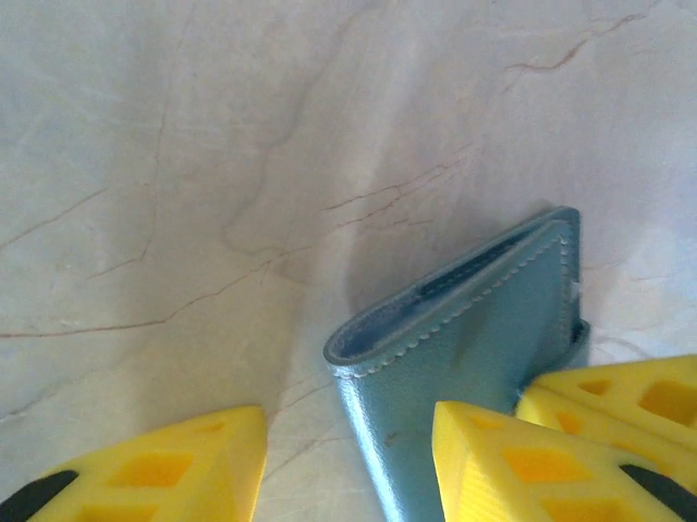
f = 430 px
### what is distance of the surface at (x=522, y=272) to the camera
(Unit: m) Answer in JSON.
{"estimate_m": 0.098}

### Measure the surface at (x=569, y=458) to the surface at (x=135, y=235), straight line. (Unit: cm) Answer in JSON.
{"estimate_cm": 7.6}

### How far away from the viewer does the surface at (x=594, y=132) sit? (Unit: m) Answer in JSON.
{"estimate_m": 0.122}

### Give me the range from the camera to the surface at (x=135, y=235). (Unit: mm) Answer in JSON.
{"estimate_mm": 66}

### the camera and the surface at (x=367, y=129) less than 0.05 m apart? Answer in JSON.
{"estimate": false}

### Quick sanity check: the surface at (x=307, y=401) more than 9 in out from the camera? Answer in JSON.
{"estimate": false}

